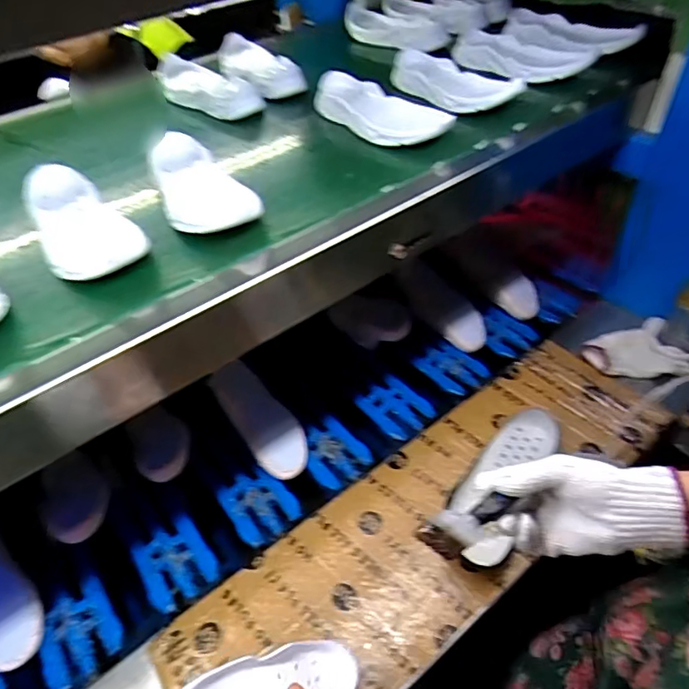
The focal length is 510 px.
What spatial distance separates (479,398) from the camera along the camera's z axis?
0.830 m

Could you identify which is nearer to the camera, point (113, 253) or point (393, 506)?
point (113, 253)

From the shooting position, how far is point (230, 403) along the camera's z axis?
829 millimetres

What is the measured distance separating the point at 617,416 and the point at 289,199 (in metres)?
0.587

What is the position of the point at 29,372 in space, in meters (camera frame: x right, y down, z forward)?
(-0.278, 0.025, 0.451)

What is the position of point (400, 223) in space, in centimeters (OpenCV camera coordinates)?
(6.3, -13.6, 57.3)

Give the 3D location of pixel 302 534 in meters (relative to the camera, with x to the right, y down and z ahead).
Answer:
(-0.057, 0.260, 0.698)

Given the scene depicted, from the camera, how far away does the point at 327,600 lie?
639 millimetres

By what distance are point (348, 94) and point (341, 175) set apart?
150 mm

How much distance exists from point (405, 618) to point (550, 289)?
2.203ft

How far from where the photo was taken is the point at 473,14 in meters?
0.861

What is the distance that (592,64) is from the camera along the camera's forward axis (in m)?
0.737

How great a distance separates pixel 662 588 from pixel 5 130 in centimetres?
102.5

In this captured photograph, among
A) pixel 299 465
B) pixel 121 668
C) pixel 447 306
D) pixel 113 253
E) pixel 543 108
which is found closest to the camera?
pixel 113 253

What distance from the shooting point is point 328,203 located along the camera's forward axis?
1.924ft

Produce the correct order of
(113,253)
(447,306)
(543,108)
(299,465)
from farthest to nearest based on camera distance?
(447,306) → (299,465) → (543,108) → (113,253)

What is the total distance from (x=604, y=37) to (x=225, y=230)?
25.79 inches

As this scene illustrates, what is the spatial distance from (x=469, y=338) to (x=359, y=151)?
0.439 metres

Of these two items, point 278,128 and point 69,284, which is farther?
point 278,128

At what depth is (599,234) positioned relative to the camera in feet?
3.482

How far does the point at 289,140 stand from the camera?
69.6cm

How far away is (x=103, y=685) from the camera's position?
1.928 feet

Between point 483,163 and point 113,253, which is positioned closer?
point 113,253
